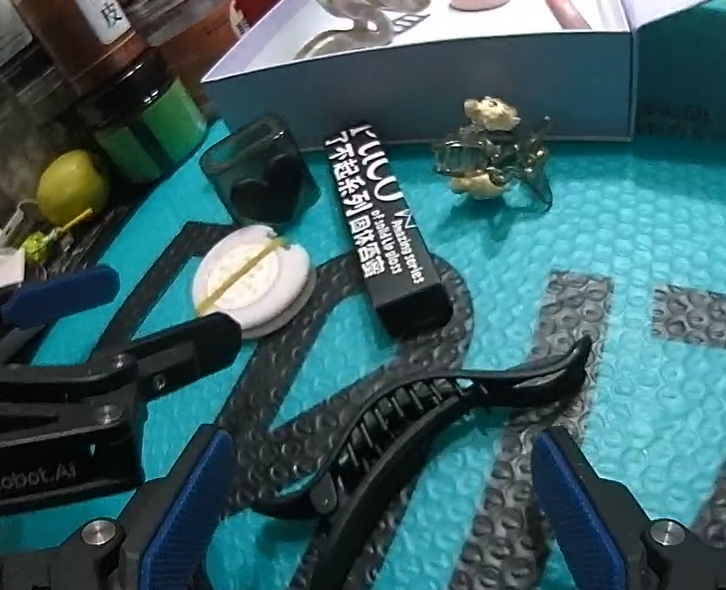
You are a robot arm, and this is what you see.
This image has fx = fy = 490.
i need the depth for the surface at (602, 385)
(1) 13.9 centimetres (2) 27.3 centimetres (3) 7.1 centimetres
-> (1)
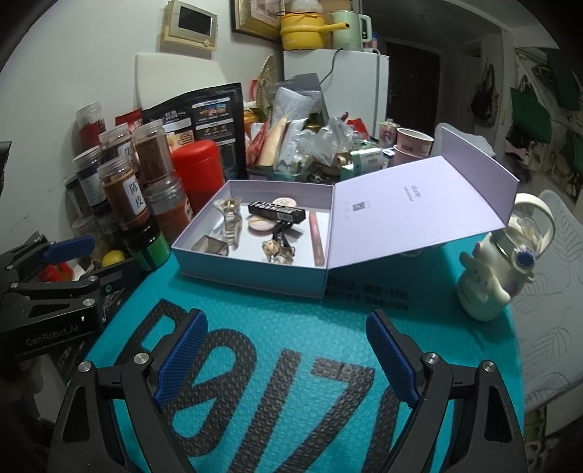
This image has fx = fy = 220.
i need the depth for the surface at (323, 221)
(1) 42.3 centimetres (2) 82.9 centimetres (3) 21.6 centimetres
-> (1)
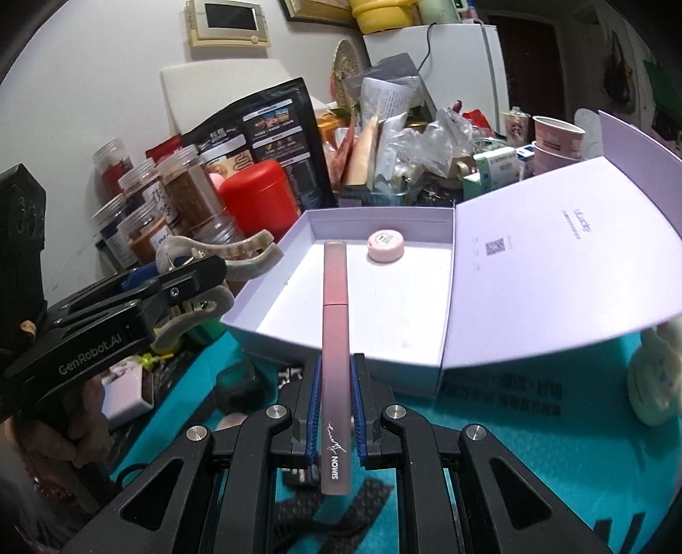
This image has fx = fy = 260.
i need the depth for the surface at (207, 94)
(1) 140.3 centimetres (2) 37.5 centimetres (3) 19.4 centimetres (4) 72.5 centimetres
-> (2)
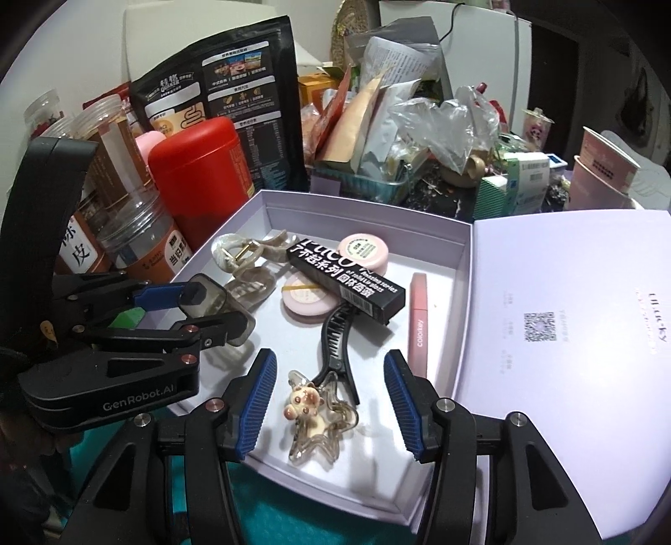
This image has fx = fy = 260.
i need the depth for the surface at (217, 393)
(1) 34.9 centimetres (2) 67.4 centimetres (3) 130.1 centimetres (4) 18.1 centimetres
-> (4)
